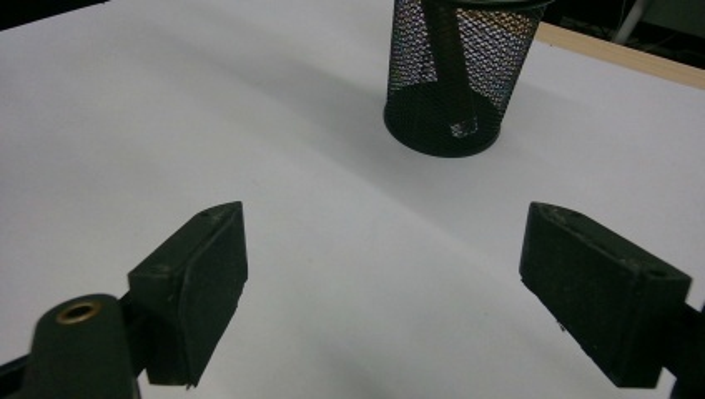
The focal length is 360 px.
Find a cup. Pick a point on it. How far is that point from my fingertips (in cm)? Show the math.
Where the fingertips would meet: pixel (380, 220), depth: about 11.2 cm
Cup: pixel (458, 75), depth: about 19.7 cm
Ahead = object depth - fingertip depth = 19.7 - 11.2 = 8.5 cm
Right of the fingertips: about 4.9 cm
Down from the fingertips: about -7.4 cm
Straight-line distance = sqrt(ahead^2 + right^2 + down^2) = sqrt(8.5^2 + 4.9^2 + (-7.4)^2) = 12.3 cm
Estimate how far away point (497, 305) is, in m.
0.172
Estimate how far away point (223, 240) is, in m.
0.081
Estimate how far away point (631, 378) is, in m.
0.068
